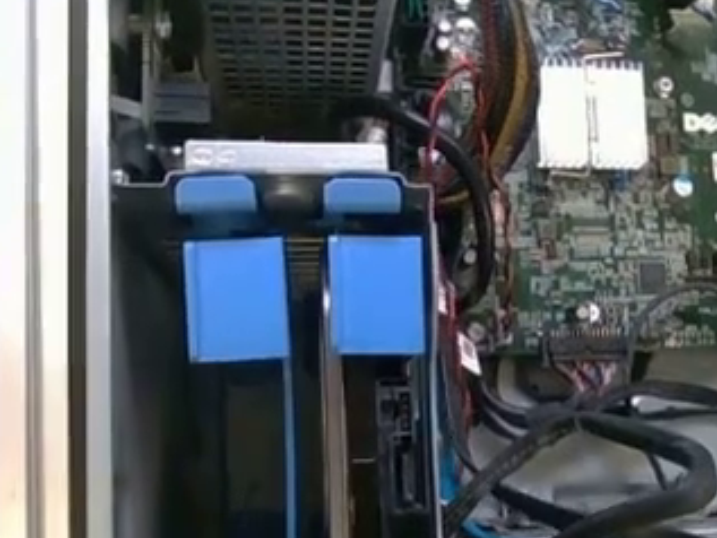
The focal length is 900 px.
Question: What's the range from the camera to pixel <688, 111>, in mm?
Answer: about 361 millimeters

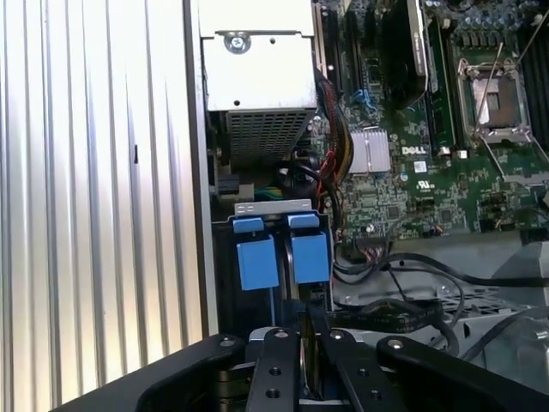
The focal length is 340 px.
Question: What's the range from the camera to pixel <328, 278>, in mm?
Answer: about 195 millimeters

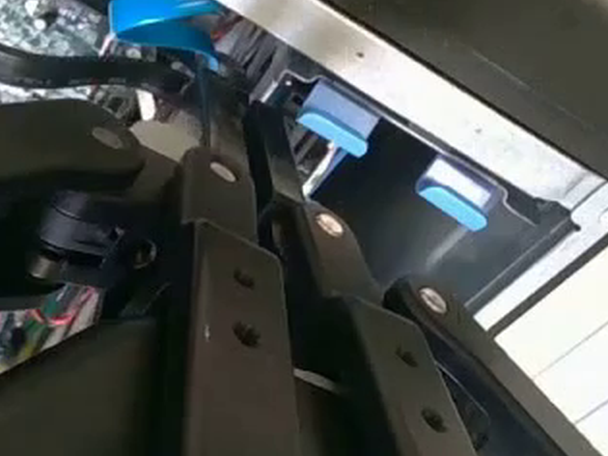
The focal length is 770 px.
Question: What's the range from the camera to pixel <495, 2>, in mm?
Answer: about 137 millimeters

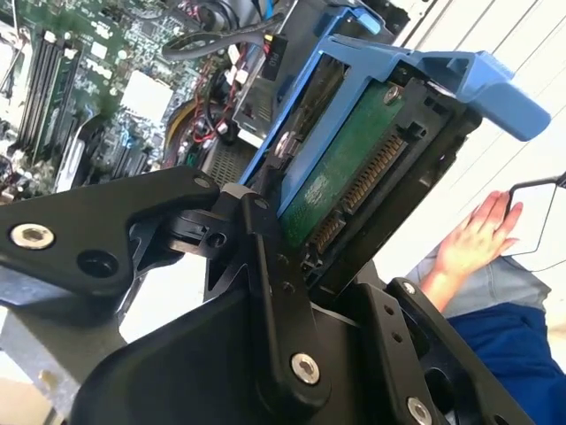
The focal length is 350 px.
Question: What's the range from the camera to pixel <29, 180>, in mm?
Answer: about 428 millimeters

